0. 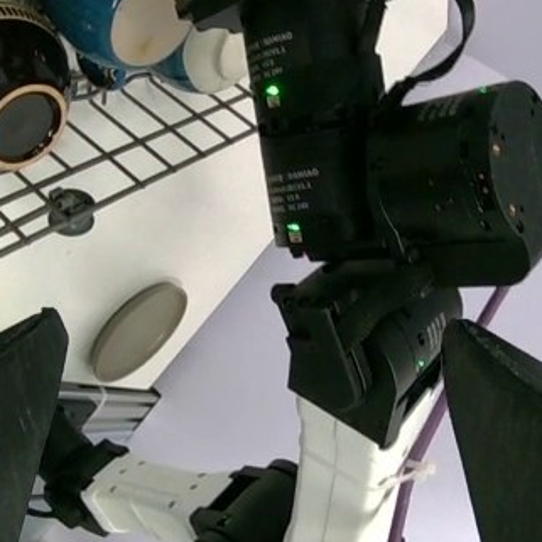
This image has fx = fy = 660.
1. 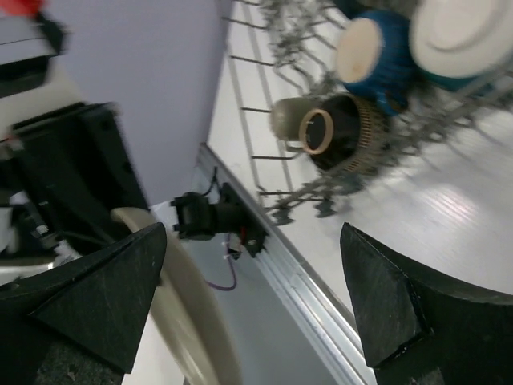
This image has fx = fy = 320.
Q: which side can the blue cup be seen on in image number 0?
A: Left.
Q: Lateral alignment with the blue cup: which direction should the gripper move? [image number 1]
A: Right.
